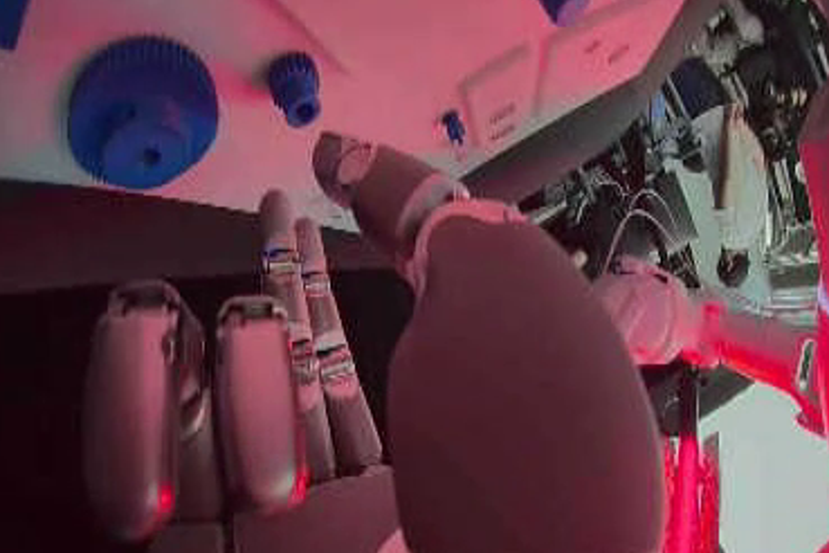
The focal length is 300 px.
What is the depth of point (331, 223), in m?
0.302
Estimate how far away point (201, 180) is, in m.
0.153
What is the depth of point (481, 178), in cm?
37.8
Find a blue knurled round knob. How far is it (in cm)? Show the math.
Location: (293, 77)
Edges: (291, 55), (296, 126)
Apparent size = sqrt((296 - 291)**2 + (126 - 55)**2) = 71 px
True size ~ 2.6 cm
Distance = focal length * true size / apparent size = 300 * 2.6 / 71 = 11.0 cm
